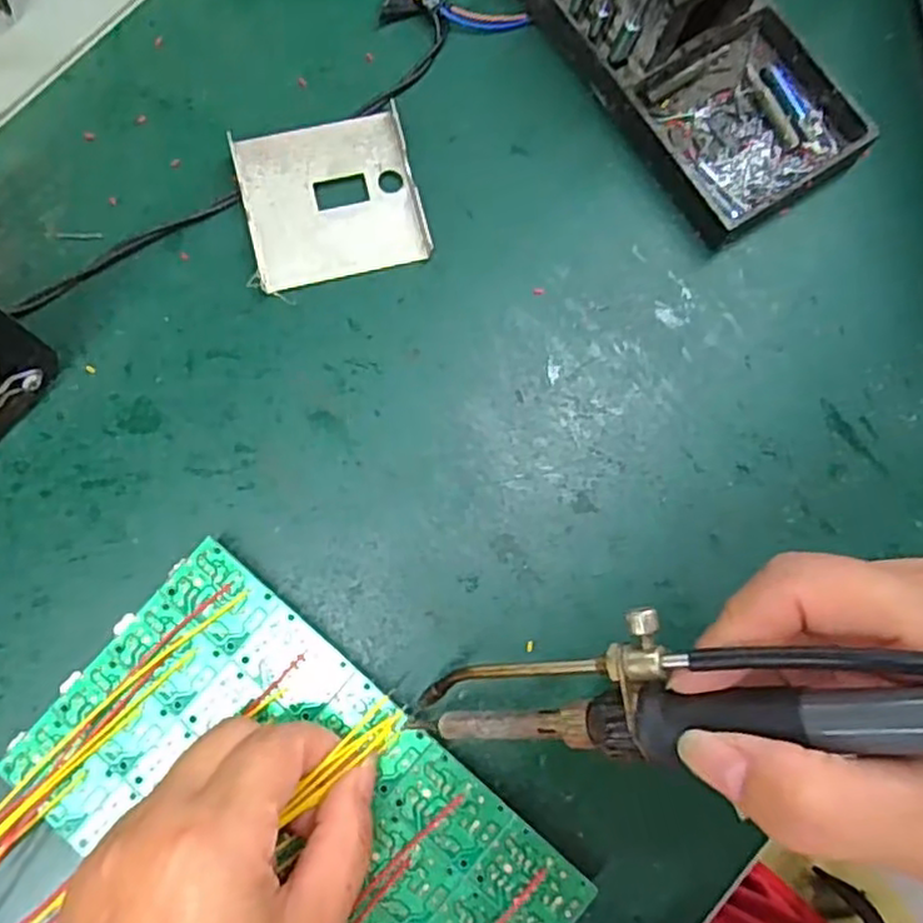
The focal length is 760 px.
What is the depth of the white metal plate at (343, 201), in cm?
30.6
